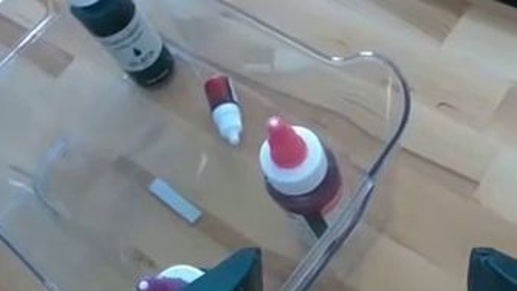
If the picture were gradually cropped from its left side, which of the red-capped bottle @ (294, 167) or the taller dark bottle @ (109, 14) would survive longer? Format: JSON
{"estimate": "the red-capped bottle"}
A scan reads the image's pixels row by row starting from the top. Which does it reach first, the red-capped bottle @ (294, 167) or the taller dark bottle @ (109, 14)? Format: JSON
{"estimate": "the taller dark bottle"}
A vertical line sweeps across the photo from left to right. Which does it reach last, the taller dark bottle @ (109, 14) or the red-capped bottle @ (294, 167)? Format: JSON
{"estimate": "the red-capped bottle"}
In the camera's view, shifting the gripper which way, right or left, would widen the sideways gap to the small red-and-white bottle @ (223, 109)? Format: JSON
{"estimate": "right"}
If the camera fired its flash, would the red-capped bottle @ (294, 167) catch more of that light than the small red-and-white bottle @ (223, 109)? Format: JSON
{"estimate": "yes"}
